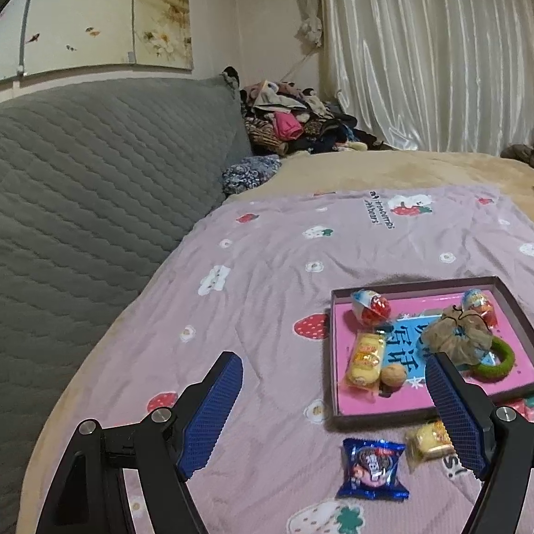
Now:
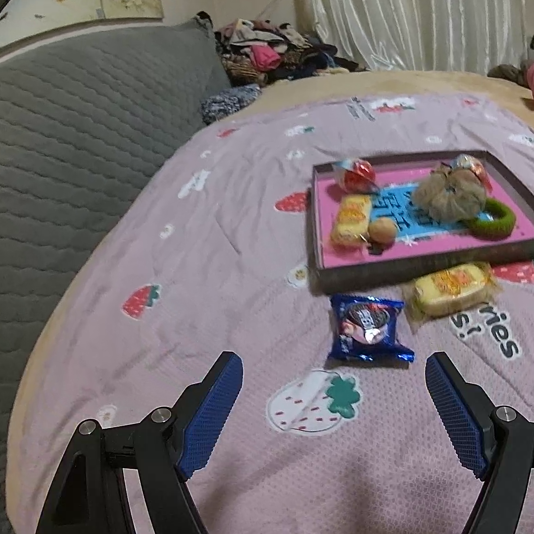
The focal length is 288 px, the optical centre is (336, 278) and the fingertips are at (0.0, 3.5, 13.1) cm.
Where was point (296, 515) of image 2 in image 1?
out of view
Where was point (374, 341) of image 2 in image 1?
[378, 484]
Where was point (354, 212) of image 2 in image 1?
[369, 355]
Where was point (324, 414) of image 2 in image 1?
out of view
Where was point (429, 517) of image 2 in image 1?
out of view
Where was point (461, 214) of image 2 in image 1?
[465, 359]
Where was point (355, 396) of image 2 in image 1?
[359, 522]
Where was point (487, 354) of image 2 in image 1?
[469, 491]
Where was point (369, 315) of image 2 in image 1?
[376, 460]
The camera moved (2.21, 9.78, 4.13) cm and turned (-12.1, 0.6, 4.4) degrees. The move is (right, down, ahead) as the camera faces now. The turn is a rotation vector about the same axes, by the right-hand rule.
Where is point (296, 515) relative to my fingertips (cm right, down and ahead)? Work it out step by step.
In image 1: out of view, so can't triangulate
Depth by eye ≈ 15.0 cm
Right of the camera ≈ -2.8 cm
Down from the camera ≈ 16.7 cm
From the fingertips = (right, down, depth) - fingertips = (-2.8, 16.7, 15.0) - (0.0, 3.5, 13.1) = (-2.8, 13.2, 1.9) cm
Would closing now pinch that exact spot? no
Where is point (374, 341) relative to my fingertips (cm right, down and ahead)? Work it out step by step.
In image 1: (378, 484)
Lens distortion: too large to triangulate
Depth by eye ≈ 22.5 cm
Right of the camera = (x - centre x) * depth / focal length = (374 - 336) * 22.5 / 288 = 3.0 cm
Down from the camera = (y - centre y) * depth / focal length = (341 - 278) * 22.5 / 288 = 4.9 cm
From the fingertips = (right, down, depth) - fingertips = (3.0, 4.9, 22.5) - (0.0, 3.5, 13.1) = (3.0, 1.4, 9.4) cm
Would closing now pinch that exact spot? no
